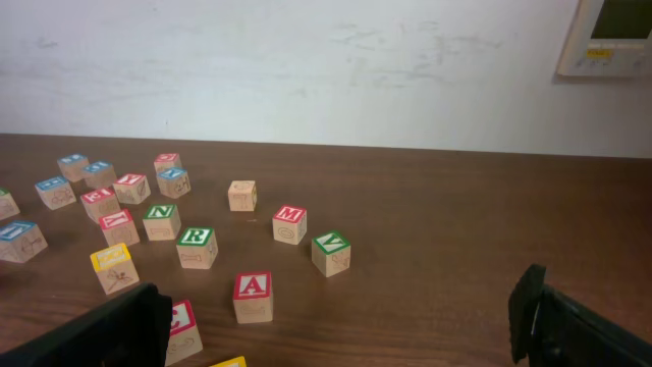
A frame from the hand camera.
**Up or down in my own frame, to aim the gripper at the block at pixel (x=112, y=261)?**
Down.

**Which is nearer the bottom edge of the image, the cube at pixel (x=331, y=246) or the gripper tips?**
The gripper tips.

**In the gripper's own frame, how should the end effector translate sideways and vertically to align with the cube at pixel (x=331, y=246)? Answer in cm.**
0.7 cm to the right, 12.3 cm down.

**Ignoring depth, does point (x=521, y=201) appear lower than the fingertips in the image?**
Nope.

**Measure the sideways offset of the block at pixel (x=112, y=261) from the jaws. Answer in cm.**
19.9 cm to the left.

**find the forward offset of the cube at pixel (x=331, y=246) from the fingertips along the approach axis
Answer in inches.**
About 7.9 in.

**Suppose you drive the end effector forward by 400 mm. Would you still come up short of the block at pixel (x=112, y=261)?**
Nope.

